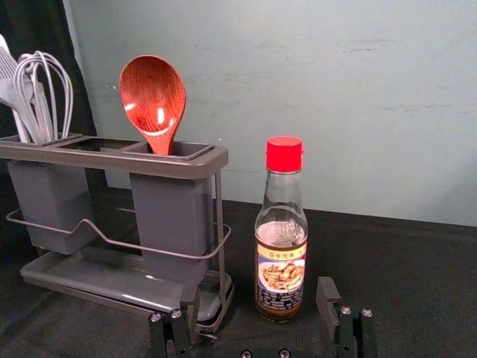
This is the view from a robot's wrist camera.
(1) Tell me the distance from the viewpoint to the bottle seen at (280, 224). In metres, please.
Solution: 0.245 metres
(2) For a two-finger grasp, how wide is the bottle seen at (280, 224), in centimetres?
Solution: 4.5 centimetres
